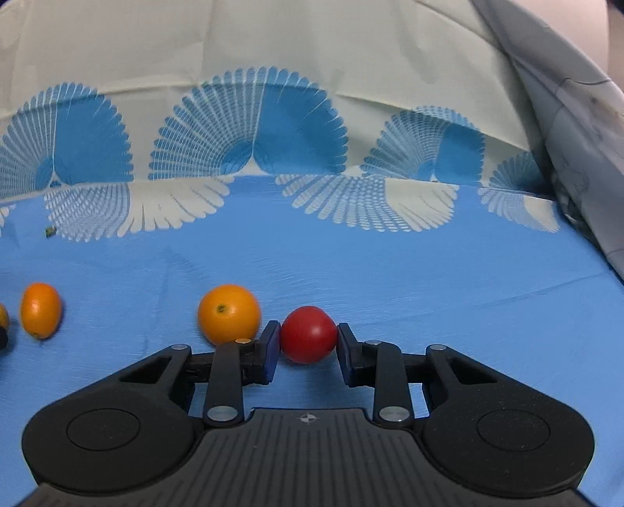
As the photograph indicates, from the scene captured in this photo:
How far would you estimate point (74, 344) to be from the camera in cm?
13.8

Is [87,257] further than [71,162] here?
No

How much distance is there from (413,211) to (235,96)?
26.4 centimetres

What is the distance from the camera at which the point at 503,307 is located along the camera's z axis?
0.683 ft

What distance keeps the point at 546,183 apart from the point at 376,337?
62.9 centimetres

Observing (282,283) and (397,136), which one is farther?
(397,136)

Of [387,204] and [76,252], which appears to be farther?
[387,204]

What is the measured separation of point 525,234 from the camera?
333 millimetres

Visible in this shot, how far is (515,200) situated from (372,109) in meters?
0.294

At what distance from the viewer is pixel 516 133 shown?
0.432 m

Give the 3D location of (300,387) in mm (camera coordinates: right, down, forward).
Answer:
(-5, 67, 145)

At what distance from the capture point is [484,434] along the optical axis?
4.4 cm

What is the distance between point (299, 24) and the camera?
295 millimetres

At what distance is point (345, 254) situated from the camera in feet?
0.814

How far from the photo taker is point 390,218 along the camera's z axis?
0.310m

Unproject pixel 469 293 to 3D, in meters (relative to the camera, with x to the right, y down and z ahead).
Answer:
(0.136, 0.027, 0.221)

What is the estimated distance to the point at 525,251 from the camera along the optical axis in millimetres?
294

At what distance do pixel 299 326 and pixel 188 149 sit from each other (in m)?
0.304

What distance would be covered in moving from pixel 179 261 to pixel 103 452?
19.7cm

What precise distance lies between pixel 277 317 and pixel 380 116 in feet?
1.083

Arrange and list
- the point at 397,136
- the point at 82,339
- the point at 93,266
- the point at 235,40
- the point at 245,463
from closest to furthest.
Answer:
the point at 245,463, the point at 82,339, the point at 93,266, the point at 235,40, the point at 397,136

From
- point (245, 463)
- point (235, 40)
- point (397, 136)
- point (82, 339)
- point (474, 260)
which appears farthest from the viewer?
point (397, 136)

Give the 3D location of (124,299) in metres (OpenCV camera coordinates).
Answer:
(-0.132, 0.028, 0.178)
